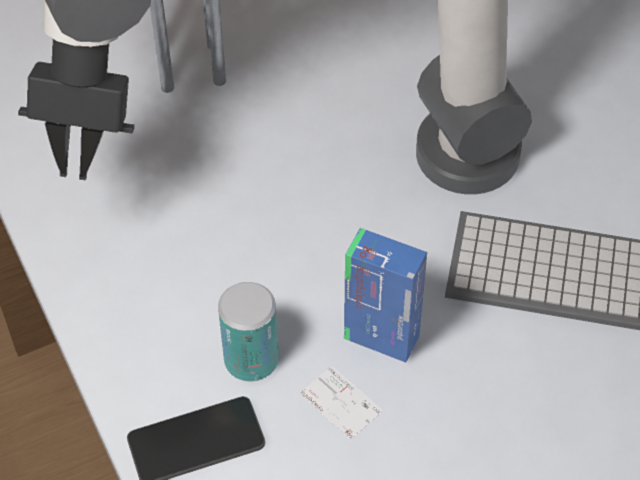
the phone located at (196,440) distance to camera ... 5.4 feet.
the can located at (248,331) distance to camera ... 5.3 feet.
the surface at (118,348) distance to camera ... 5.7 feet.
